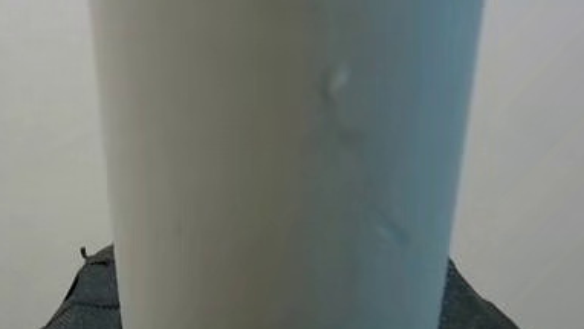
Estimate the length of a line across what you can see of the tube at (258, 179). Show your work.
Real size ≈ 3.3 cm
Edges: (109, 179), (457, 179)
Size in pixels = 457 - 109 = 348 px
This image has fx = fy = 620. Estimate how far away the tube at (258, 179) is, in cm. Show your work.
Depth = focal length × real size / size in pixels = 620 × 3.3 / 348 = 5.9 cm
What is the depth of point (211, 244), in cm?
5.5
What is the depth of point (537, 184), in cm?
36.7
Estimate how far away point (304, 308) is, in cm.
5.5
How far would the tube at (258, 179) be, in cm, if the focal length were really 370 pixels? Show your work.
Depth = focal length × real size / size in pixels = 370 × 3.3 / 348 = 3.5 cm
